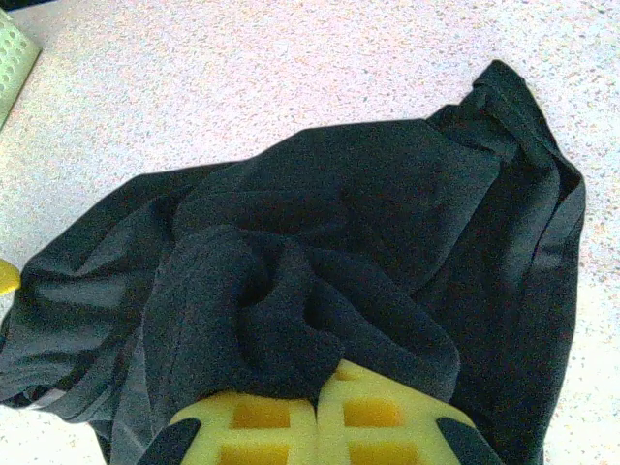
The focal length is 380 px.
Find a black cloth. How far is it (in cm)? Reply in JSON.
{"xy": [408, 249], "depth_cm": 27.2}
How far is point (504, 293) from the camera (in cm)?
24.9
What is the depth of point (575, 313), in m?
0.231
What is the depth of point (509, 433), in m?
0.215
